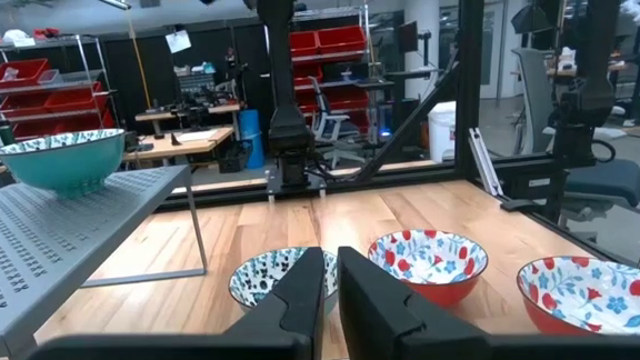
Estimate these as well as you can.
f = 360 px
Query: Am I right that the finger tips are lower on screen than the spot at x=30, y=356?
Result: no
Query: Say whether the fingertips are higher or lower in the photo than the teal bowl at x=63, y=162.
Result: lower
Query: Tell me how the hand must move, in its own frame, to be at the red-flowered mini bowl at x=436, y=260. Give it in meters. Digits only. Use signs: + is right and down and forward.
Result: (0.15, 0.15, 0.28)
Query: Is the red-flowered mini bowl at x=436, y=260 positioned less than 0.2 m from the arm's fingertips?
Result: no
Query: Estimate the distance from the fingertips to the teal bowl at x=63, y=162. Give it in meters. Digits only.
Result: 0.33
